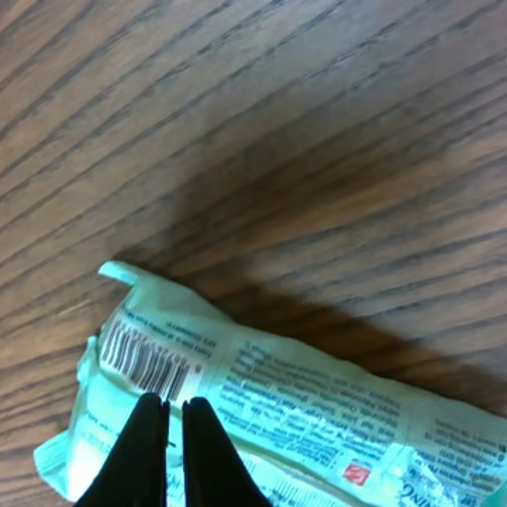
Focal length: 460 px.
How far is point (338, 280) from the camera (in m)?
0.121
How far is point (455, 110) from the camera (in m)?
0.105
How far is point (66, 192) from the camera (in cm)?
13.3
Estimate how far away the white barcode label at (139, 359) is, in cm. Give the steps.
True size: about 3.0 cm
Opposite edges: (103, 338), (194, 391)
Size in pixels = sqrt((194 - 103)^2 + (391 - 338)^2) = 105 px
Distance = focal length * true size / size in pixels = 460 * 3.0 / 105 = 13.1 cm
